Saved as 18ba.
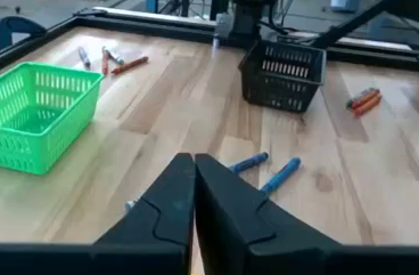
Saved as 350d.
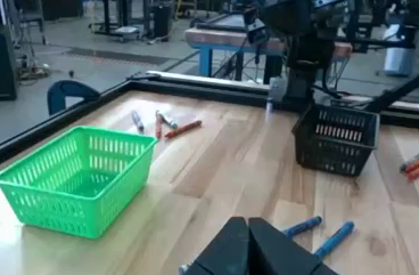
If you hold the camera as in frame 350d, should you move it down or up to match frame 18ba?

down

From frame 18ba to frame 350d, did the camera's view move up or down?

up

